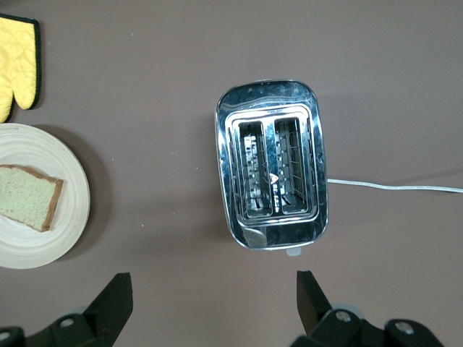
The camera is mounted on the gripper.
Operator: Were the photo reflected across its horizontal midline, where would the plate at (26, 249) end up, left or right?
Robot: Left
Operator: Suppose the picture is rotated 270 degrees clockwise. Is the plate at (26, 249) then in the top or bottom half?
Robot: Bottom
